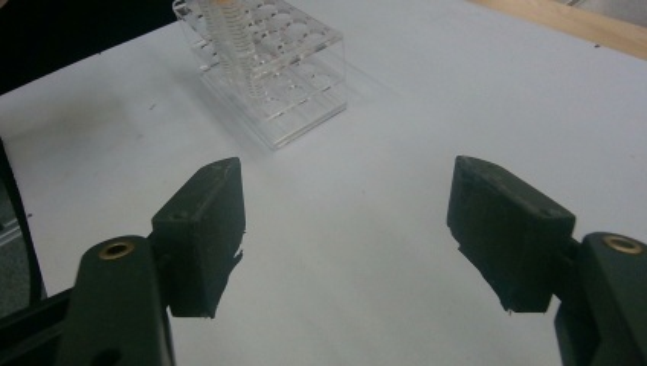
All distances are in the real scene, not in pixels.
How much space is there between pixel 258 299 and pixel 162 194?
12.2 cm

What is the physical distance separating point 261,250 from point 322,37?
0.531 ft

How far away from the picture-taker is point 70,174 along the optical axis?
11.26 inches

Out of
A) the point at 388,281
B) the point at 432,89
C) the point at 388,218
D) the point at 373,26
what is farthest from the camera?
the point at 373,26

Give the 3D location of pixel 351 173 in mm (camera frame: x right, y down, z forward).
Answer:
(22, -8, 258)

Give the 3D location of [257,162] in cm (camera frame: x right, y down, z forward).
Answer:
(-5.4, -1.7, 27.4)

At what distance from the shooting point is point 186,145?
11.57 inches

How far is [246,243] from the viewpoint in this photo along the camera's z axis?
0.230 metres

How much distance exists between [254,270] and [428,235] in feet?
0.383

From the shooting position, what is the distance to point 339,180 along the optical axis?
0.254 meters

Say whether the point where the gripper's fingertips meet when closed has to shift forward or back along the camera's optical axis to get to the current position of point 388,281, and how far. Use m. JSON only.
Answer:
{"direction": "forward", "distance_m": 0.092}

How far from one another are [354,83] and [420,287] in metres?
0.204

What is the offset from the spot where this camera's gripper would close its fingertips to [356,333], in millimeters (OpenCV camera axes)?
(10, 79, 76)

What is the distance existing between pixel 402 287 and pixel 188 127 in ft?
0.766

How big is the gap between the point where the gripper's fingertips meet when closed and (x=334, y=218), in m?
0.124

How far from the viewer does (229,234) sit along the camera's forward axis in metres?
0.088

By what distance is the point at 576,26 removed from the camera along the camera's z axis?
375 mm

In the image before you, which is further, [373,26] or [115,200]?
[373,26]

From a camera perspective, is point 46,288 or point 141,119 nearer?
point 46,288

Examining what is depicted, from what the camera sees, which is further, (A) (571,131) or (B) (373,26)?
(B) (373,26)

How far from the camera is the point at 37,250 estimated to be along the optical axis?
0.243m

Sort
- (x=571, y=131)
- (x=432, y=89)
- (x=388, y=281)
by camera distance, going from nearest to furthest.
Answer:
(x=388, y=281) → (x=571, y=131) → (x=432, y=89)

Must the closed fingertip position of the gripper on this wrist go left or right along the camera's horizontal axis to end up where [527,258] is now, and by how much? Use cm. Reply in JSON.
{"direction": "right", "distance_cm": 3.6}

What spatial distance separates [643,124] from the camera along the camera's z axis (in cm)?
25.6

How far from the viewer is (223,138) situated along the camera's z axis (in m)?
0.295

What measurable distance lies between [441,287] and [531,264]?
5.32 inches

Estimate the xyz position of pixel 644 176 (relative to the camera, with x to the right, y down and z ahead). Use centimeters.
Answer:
(22.3, -0.5, 22.9)
